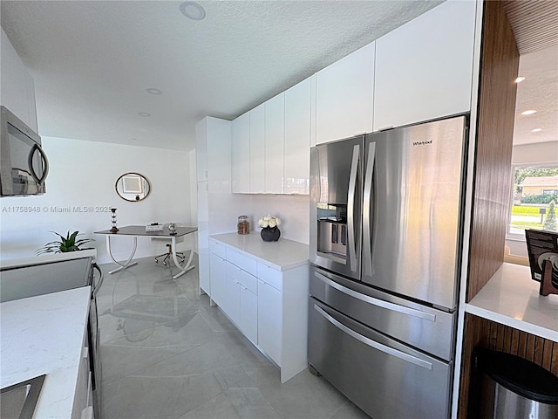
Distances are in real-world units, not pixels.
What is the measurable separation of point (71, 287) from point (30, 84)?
1.56 meters

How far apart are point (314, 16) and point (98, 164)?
209 inches

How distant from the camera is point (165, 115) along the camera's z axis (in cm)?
317

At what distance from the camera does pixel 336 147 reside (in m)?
1.64

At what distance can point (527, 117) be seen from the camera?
10.3ft

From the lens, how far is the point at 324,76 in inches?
70.2

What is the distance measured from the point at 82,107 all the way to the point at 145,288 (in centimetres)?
263

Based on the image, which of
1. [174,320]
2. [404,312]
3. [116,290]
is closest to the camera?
[404,312]

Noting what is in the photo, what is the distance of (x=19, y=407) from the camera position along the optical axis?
26.8 inches

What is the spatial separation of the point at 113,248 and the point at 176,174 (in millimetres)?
2103

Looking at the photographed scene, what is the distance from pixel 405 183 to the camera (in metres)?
1.27

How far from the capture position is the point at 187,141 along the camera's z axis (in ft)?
15.8

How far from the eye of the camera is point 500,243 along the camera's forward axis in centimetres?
172

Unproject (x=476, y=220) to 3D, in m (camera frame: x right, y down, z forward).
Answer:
(0.94, 0.05, 1.14)

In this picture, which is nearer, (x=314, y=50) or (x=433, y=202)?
(x=433, y=202)

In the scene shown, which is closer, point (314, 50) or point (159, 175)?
point (314, 50)

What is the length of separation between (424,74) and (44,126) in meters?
5.06

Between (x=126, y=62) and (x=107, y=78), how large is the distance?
1.43 ft

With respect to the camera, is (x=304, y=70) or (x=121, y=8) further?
(x=304, y=70)

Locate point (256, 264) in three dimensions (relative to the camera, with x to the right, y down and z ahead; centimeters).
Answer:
(-20, 48, 210)

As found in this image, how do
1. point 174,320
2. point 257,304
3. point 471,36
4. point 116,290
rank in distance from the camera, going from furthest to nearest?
point 116,290, point 174,320, point 257,304, point 471,36

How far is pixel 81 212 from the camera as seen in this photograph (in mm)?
4828

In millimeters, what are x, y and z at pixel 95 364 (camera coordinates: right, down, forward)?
(-1423, 1200, 1853)
